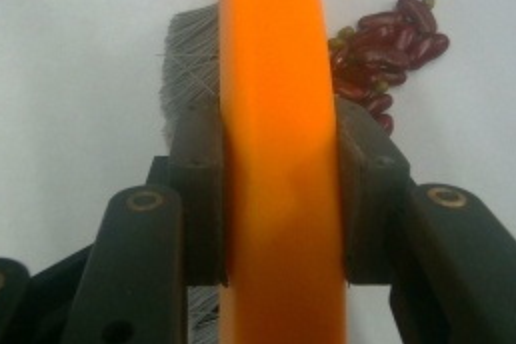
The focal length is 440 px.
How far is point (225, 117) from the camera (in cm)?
9.0
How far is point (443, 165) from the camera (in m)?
0.14
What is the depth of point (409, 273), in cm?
7.0
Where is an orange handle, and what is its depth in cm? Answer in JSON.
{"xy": [283, 333], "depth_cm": 7.8}
